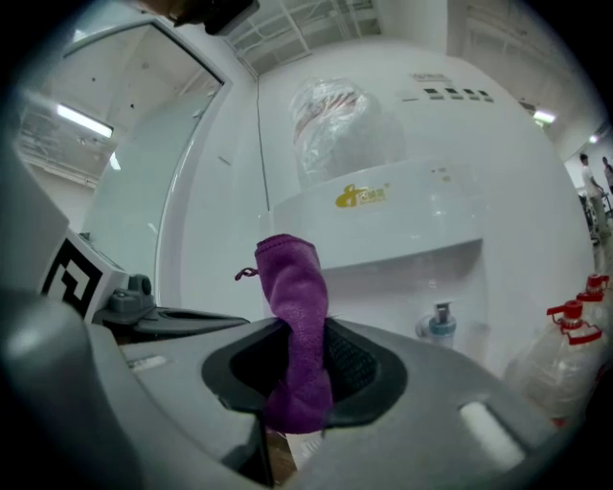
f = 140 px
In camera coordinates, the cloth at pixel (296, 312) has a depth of 9.1 cm.
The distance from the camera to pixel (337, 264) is 14.6 cm.
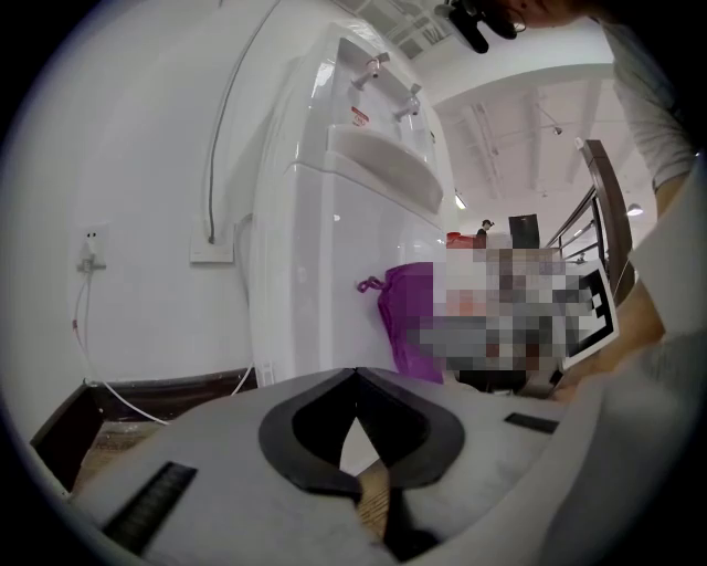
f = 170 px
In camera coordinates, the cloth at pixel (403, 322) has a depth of 16.1 cm.
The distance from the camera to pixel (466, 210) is 523.7 cm.
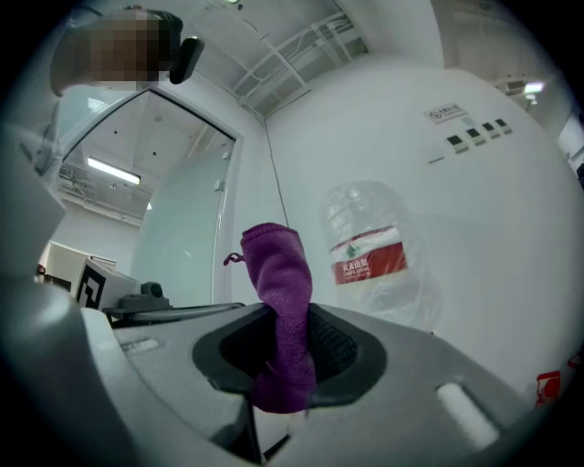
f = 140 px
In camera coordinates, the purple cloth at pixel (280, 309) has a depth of 9.0 cm.
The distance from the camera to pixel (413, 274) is 20.1 cm.
